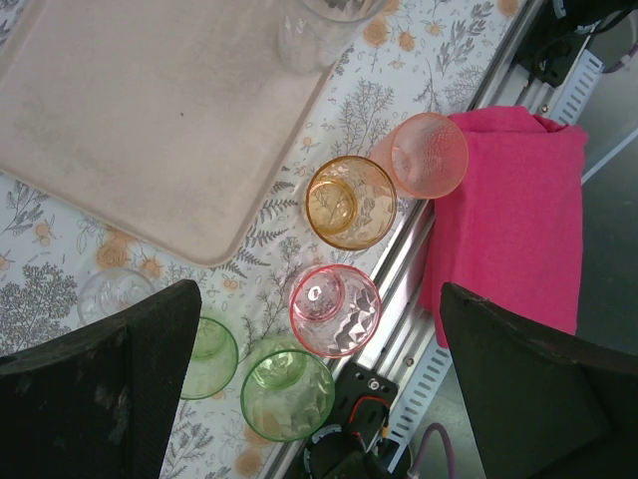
Operator: Operator question: is the pink cloth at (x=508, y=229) to the gripper's left in this view?
Robot: no
Operator: Could you estimate how far the tray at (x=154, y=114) is from the fingertips of the gripper? Report lengths in centimeters. Just the number.
Robot: 32.1
